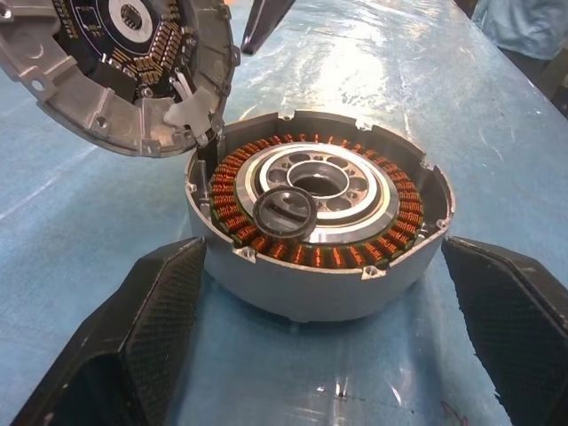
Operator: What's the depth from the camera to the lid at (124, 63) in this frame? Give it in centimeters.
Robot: 10.4 cm from the camera.
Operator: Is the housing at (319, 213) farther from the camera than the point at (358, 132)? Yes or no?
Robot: no
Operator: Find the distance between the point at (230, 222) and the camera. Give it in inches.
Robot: That's 4.2 in.
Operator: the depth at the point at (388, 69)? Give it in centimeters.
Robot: Depth: 31.7 cm.
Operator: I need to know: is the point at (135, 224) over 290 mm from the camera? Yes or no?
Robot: no
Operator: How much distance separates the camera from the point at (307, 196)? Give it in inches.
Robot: I'd say 4.4 in.
